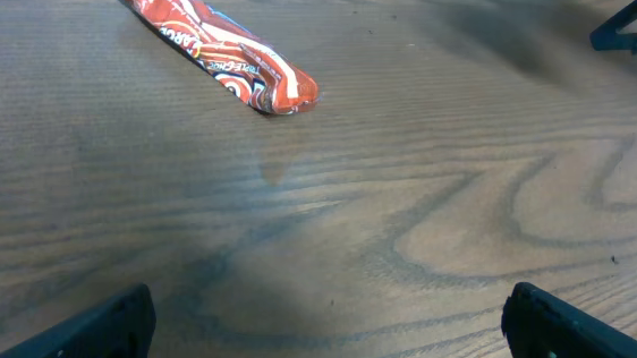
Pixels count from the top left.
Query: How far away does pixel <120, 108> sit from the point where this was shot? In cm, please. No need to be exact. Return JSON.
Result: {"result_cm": 21}
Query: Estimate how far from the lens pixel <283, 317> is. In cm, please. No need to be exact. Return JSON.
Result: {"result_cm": 18}
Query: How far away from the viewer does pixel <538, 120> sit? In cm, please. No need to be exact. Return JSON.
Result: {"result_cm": 32}
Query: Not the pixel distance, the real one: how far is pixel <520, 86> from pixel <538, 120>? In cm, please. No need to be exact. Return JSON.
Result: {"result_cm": 4}
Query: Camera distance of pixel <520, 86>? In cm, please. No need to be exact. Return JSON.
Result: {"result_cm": 33}
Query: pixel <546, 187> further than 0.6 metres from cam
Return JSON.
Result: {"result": false}
